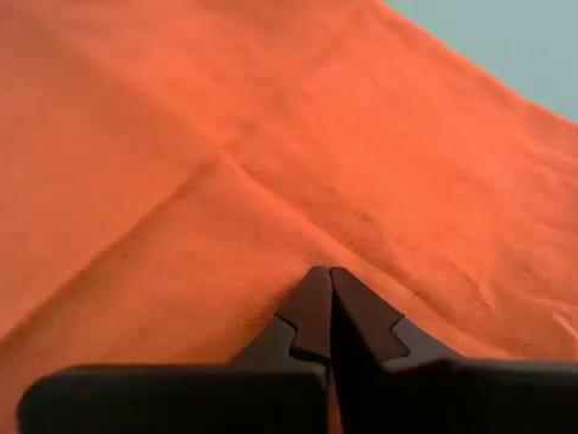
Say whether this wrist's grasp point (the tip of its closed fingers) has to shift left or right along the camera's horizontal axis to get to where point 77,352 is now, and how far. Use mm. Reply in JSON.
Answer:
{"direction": "left", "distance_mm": 66}

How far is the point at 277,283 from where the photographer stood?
0.118 metres

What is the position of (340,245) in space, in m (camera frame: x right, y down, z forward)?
(0.017, 0.009, 0.129)

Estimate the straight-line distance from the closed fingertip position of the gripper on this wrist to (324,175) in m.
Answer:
0.045

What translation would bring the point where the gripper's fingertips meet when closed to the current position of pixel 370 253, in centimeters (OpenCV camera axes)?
(1.6, -0.7, 2.1)

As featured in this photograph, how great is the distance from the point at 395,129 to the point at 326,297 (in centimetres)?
9.5

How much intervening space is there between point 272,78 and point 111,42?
0.061 meters

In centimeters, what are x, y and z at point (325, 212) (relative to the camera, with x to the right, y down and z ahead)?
(1.2, -0.1, 13.3)

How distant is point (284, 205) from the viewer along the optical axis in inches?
5.16

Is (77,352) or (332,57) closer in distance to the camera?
(77,352)

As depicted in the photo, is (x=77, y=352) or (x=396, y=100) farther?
(x=396, y=100)

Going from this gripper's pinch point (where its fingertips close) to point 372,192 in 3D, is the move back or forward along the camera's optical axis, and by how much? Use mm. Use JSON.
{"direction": "forward", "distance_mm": 30}

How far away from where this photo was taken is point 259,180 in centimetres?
13.4

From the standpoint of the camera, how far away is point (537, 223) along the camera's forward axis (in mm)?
149

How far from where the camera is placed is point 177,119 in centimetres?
13.6

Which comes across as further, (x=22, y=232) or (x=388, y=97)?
(x=388, y=97)

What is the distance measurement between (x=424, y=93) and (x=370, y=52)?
0.030 meters

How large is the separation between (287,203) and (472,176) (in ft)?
0.250

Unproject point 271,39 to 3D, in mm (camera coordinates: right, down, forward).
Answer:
(-7, -75, 164)

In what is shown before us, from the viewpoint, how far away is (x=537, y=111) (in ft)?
0.563

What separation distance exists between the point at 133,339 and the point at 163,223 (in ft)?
0.113

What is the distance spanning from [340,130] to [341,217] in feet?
0.125

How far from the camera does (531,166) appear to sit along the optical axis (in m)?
0.160

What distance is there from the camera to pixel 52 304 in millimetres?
105

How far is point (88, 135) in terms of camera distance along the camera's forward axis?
12.8cm
